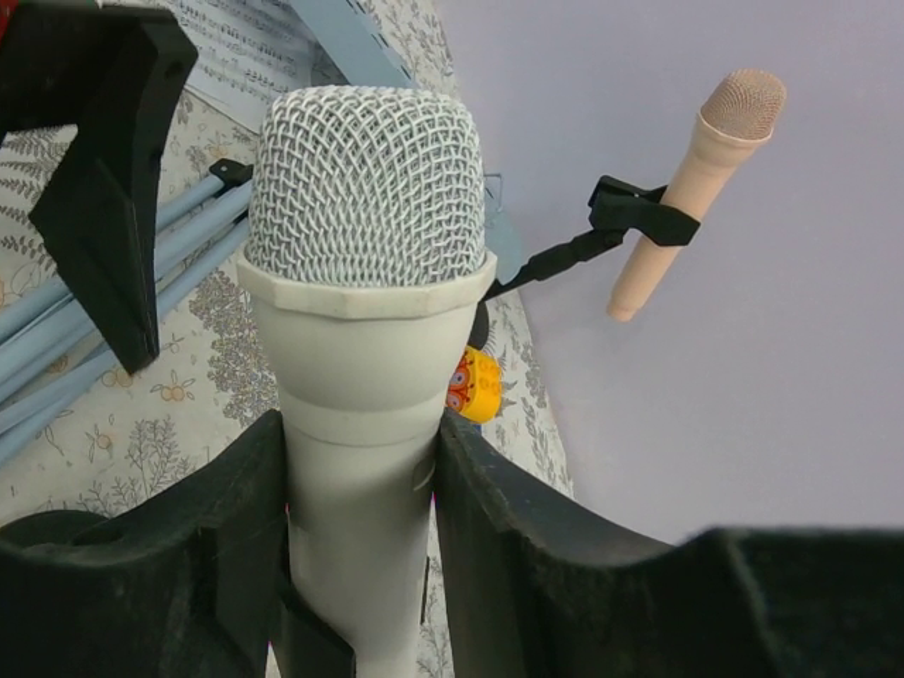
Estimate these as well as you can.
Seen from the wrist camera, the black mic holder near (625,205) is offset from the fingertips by 8.1 inches to the right.
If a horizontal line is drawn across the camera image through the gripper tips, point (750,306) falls above it.
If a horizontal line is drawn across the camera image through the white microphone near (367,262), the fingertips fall below it.
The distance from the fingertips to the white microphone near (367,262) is 2.4 inches.
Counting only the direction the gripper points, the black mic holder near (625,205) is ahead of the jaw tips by 12.1 inches.
